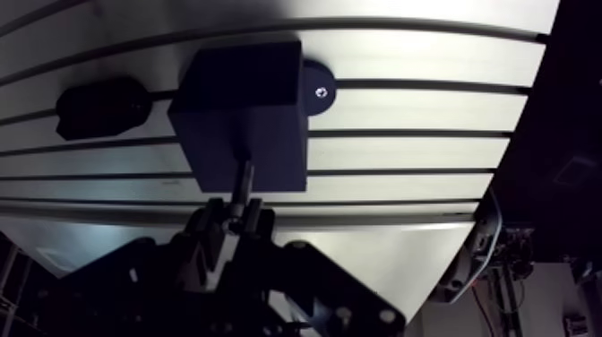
1. Is the camera more than 1.1 m away from point (592,185)?
Yes
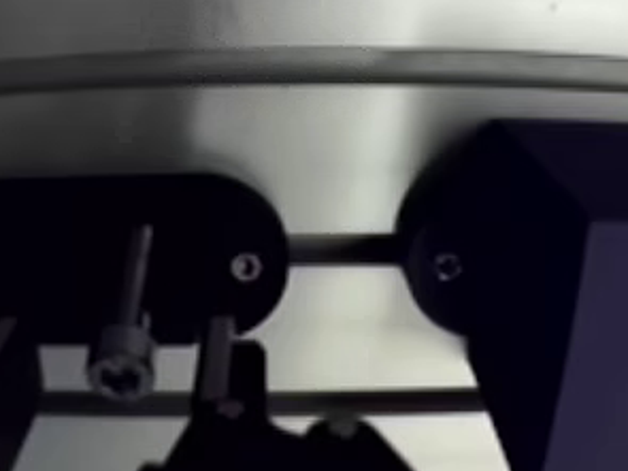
2. Is the camera more than 0.5 m away from point (32,467)?
No
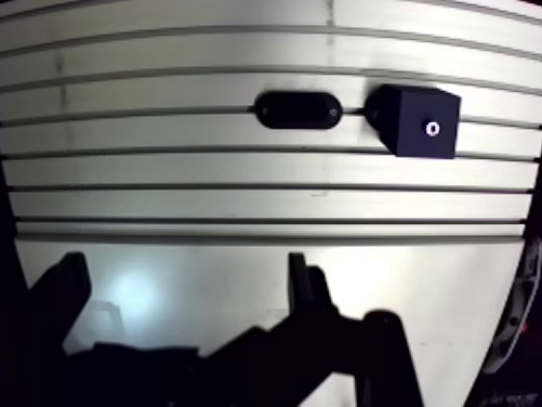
3. Is the camera more than 0.9 m away from point (473,254)?
No
